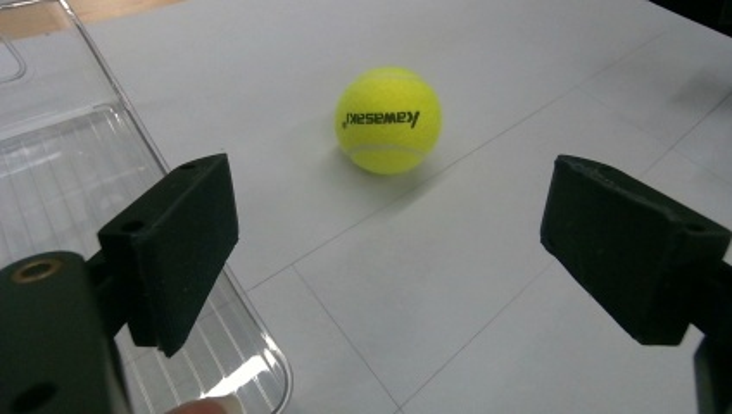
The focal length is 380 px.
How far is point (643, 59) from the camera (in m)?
0.389
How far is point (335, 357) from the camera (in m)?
0.183
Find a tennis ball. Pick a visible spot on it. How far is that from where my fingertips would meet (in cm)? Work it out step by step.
Where the fingertips would meet: pixel (382, 191), depth ≈ 10.8 cm
Tennis ball: pixel (387, 111), depth ≈ 20.9 cm
Ahead = object depth − fingertip depth = 20.9 − 10.8 = 10.1 cm
Right of the fingertips ≈ 0.7 cm
Down from the fingertips ≈ -4.9 cm
Distance = √(ahead² + right² + down²) = √(10.1² + 0.7² + (-4.9)²) = 11.2 cm
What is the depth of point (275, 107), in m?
0.283
